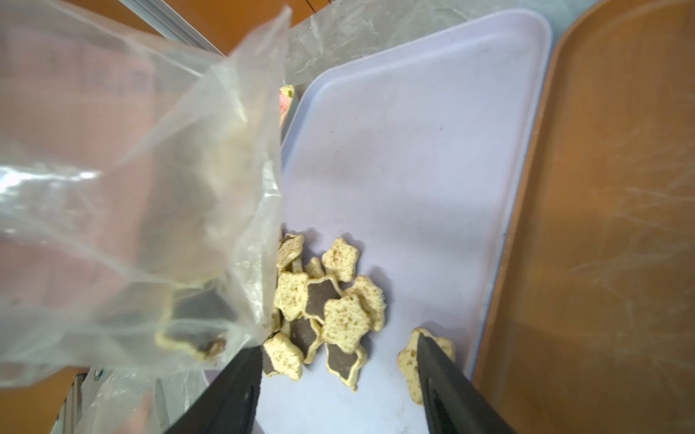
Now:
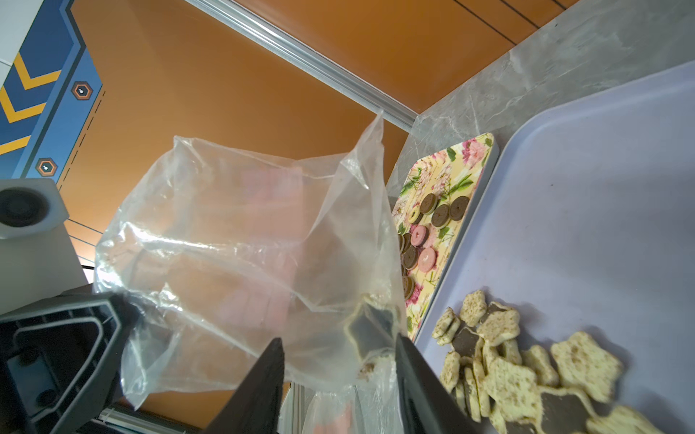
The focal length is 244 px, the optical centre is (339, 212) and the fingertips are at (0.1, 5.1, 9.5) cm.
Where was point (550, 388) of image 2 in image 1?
[314, 280]
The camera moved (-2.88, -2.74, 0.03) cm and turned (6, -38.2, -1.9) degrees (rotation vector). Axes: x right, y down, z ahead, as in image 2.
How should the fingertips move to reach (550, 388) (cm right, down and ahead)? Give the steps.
In image 1: (314, 280)
Lens distortion: small, but non-square pixels can throw off triangulation
Estimated depth: about 13.4 cm
Right of the camera: about 11.6 cm
Down from the camera: about 9.1 cm
Offset = (right, down, depth) - fingertips = (11.6, 9.1, 13.4) - (0.1, 5.1, 9.5) = (11.5, 4.0, 3.9) cm
Is that point where the fingertips would close? no
